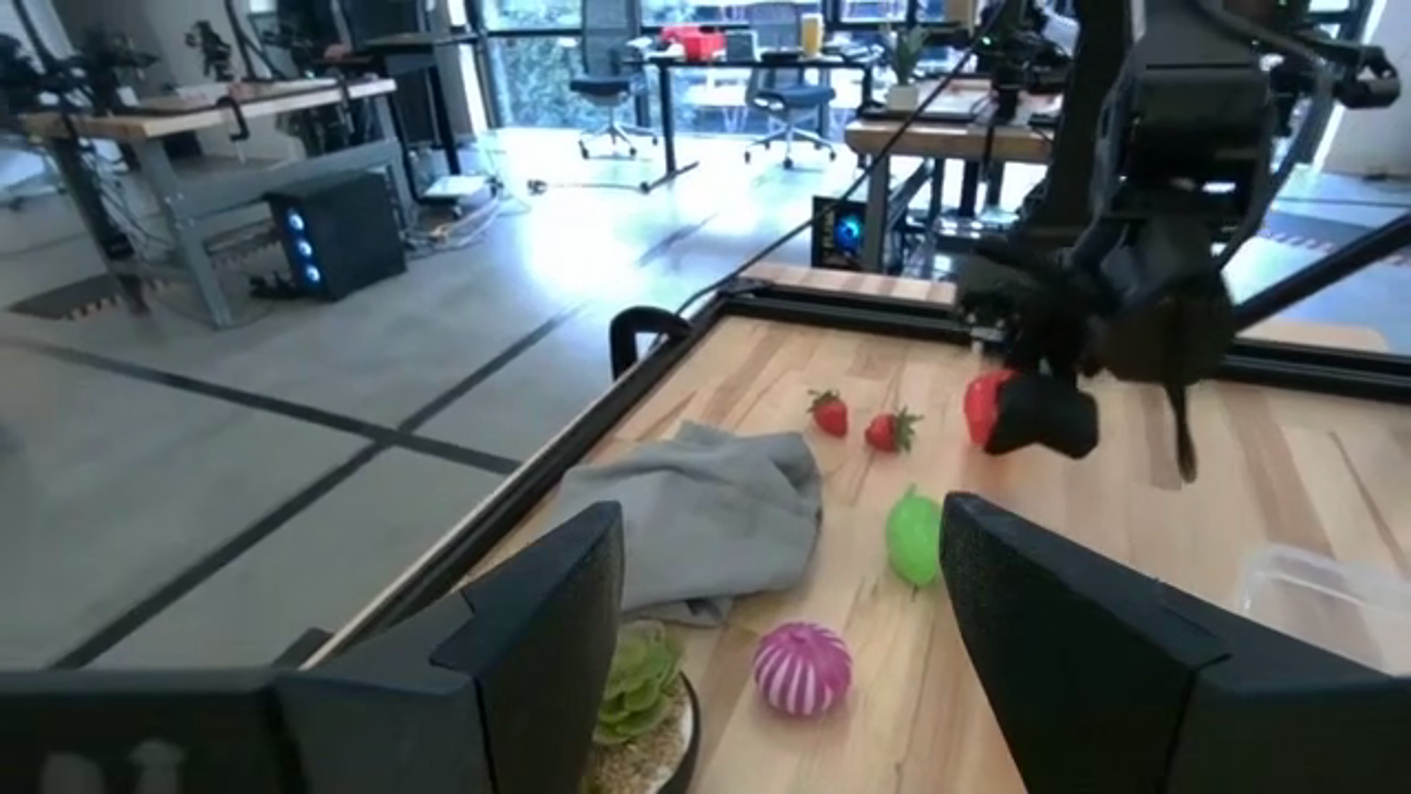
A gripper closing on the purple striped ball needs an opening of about 0.053 m.
